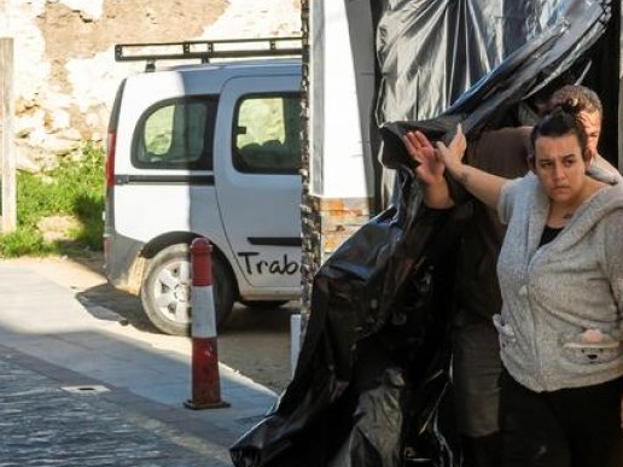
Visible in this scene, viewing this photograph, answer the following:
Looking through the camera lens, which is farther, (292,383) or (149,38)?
(149,38)

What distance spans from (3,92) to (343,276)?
1298 cm

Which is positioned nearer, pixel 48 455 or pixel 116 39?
pixel 48 455

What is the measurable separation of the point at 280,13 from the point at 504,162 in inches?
579

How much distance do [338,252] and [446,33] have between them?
2.37 m

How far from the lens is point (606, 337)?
5.40 meters

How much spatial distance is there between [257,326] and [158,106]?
70.0 inches

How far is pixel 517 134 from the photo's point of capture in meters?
6.50

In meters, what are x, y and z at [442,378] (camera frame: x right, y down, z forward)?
(0.49, 0.54, 6.84)

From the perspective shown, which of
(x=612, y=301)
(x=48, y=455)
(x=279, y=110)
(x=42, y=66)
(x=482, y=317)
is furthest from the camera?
(x=42, y=66)

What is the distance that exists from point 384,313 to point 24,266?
11108 mm

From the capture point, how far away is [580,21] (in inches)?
295

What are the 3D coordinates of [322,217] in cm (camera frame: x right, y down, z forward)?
(6, -9, 1011)

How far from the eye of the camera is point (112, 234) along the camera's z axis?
13399 mm

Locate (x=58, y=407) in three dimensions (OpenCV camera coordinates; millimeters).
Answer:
(-1434, 985, 10377)

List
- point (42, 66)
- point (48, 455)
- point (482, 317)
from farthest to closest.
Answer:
point (42, 66) → point (48, 455) → point (482, 317)

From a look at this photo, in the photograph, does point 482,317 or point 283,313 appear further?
point 283,313

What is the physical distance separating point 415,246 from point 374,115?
11.1 ft

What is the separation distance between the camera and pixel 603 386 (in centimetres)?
547

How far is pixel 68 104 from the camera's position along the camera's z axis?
20336 millimetres

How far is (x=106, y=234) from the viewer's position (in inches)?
535

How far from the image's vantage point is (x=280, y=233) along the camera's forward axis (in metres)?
12.9

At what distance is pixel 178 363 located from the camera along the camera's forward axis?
1190 centimetres
